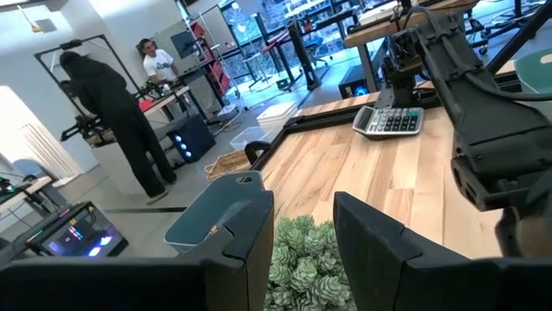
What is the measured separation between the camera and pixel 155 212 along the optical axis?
3.025 meters

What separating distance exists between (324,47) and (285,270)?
4831 millimetres

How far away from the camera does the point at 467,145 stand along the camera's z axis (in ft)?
0.753

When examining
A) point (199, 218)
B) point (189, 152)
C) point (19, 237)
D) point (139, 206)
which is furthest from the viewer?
point (189, 152)

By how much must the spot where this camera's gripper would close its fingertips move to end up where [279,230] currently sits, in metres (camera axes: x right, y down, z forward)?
(-0.010, 0.059, 0.194)

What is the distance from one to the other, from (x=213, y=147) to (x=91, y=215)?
1.809 meters

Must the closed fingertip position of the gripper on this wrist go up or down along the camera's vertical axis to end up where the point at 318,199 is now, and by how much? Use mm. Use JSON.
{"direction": "down", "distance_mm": 64}

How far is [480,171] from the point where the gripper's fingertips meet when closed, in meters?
0.182

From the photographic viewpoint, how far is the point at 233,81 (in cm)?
526.9

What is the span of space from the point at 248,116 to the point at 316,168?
12.947 ft

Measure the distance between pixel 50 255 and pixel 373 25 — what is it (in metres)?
3.053

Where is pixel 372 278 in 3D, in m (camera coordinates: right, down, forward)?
(0.024, 0.031, 0.072)

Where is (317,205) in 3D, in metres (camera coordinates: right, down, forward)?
(0.076, 0.092, 0.547)

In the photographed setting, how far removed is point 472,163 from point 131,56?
5.027 m

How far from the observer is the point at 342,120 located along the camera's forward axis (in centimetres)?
80.5

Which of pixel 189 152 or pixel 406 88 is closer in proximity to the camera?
pixel 406 88

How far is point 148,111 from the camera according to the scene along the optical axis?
3.441 metres

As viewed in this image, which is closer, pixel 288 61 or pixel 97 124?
pixel 97 124

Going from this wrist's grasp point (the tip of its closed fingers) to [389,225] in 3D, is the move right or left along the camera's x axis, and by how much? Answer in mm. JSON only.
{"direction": "right", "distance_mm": 20}

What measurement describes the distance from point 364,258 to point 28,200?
11.482 feet

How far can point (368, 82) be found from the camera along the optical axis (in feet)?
6.728

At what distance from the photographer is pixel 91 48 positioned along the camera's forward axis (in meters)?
4.074

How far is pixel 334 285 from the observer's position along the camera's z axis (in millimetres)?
252

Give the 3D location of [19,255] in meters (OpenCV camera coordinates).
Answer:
(-2.046, 0.764, 2.179)

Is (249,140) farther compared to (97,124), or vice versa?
(97,124)

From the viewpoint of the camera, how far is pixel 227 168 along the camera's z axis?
2.705 metres

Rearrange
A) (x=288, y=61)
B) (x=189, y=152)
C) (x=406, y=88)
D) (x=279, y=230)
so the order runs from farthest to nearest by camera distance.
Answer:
(x=288, y=61), (x=189, y=152), (x=406, y=88), (x=279, y=230)
